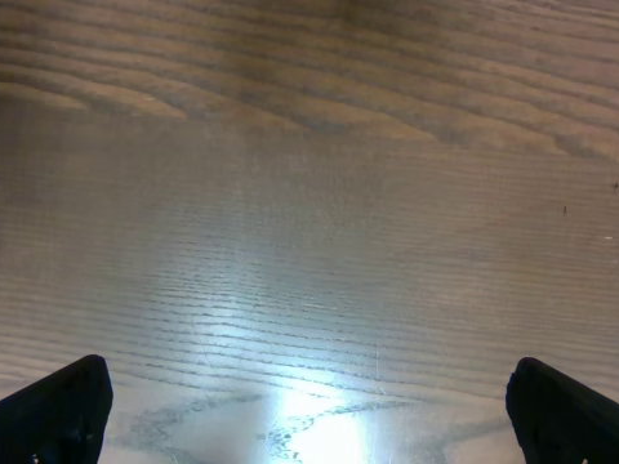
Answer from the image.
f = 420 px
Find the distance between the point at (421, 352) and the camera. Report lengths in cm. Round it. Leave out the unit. 29
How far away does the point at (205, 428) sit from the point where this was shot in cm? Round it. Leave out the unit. 29
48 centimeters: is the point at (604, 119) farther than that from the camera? No
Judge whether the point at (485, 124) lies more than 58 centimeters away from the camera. No
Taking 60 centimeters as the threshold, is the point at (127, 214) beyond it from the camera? No
